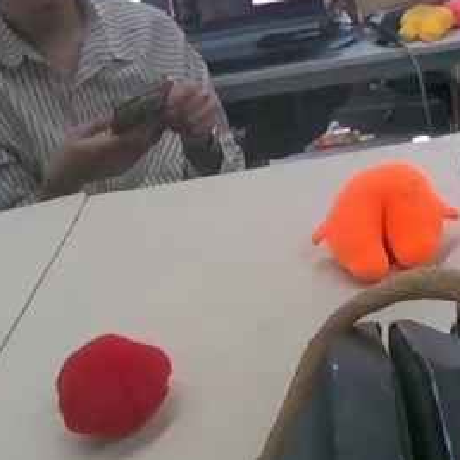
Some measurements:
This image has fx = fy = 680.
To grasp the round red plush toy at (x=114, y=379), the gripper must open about 60 millimetres.
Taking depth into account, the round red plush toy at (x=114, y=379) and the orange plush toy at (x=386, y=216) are 229 millimetres apart.
